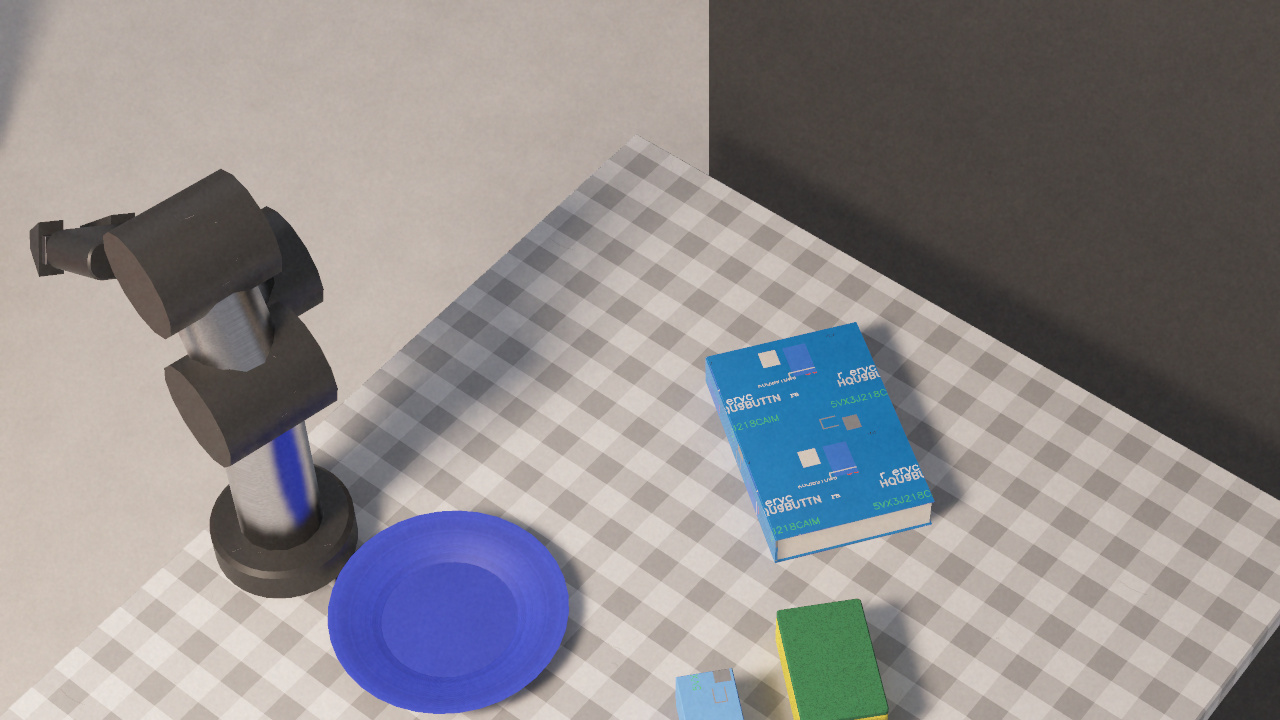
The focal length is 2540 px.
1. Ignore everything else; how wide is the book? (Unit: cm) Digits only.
14
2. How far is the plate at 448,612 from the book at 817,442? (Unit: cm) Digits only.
32
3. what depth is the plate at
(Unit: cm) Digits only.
194
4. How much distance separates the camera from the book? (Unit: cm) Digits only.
200
